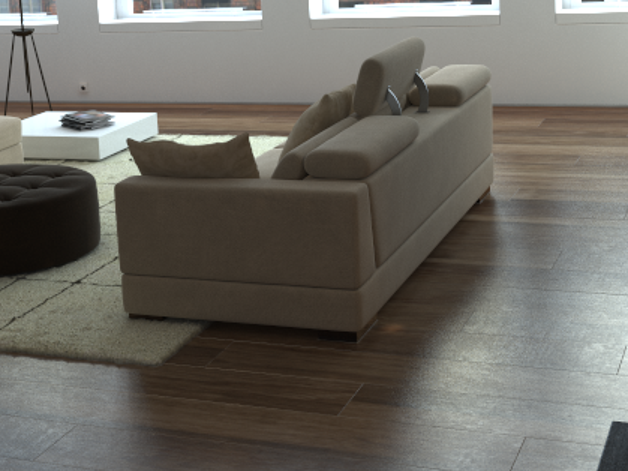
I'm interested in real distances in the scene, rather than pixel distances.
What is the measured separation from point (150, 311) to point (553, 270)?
5.87 ft

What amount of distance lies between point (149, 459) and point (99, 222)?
2.54 metres

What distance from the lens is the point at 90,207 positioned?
632cm

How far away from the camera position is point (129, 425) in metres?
4.39

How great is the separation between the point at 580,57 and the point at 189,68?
306cm

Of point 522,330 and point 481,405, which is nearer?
point 481,405

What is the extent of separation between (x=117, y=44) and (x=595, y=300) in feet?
20.6

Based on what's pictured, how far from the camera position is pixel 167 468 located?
13.3 ft

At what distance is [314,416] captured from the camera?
4.43 m

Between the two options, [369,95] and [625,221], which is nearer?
[369,95]

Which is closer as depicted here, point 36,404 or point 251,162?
point 36,404

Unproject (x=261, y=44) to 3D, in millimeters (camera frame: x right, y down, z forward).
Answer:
(-412, -1508, 10454)

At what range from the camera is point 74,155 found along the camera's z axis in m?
8.56

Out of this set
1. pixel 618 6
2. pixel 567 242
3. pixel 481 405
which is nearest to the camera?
pixel 481 405

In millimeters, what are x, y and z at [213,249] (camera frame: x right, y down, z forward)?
(-390, 55, 5165)

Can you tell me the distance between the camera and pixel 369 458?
411cm

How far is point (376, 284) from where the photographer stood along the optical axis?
524cm

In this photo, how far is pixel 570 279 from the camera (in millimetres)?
5791

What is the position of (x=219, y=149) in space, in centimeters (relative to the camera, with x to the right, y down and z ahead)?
(-37, -34, 516)

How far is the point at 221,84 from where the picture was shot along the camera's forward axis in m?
10.7

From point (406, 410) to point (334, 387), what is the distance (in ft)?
1.02

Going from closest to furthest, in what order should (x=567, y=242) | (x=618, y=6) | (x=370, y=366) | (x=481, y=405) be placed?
(x=481, y=405) → (x=370, y=366) → (x=567, y=242) → (x=618, y=6)

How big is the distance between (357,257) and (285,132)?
4.43 meters
